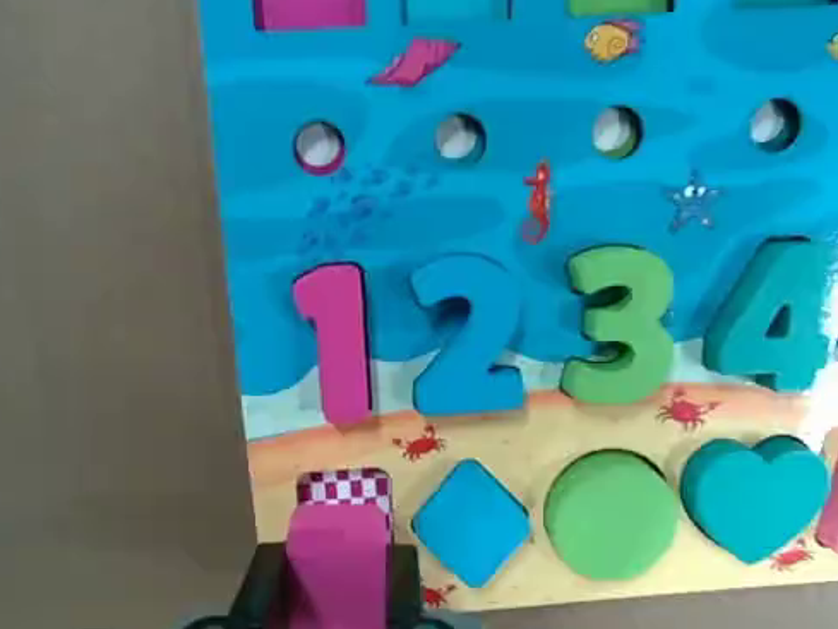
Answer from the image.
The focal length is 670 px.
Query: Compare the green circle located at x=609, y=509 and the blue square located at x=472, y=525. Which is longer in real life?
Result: The green circle.
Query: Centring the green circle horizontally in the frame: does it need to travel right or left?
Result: Left.
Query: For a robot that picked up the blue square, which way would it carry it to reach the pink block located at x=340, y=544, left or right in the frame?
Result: Left.
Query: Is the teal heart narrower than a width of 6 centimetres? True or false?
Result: True.
